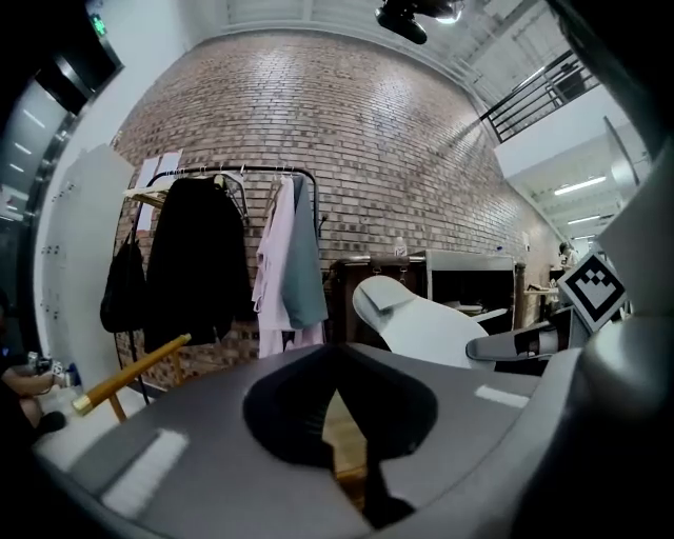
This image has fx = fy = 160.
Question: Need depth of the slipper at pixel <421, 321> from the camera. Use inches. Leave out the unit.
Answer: 8.5

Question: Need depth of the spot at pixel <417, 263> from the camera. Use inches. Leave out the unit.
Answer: 22.4

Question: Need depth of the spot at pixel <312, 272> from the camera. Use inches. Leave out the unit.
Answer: 18.5

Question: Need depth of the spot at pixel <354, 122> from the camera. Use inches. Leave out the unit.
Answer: 42.4

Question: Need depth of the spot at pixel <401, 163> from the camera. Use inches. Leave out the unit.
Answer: 45.0

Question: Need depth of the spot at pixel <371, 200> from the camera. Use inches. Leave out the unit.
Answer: 41.1

